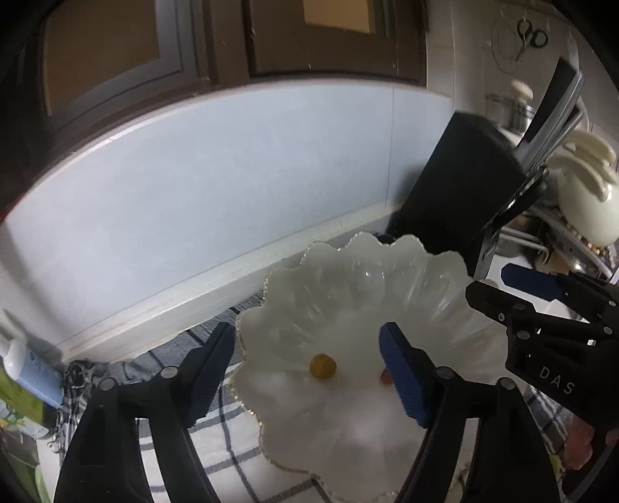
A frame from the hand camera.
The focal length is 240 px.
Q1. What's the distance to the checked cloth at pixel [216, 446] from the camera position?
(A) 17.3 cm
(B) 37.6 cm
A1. A

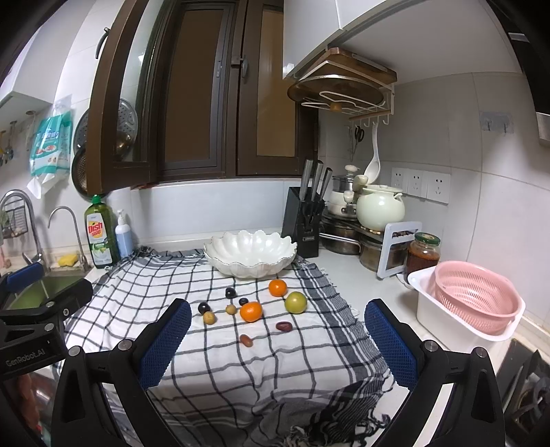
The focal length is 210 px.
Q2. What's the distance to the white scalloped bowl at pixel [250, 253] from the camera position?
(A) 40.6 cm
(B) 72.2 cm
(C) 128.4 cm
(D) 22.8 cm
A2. B

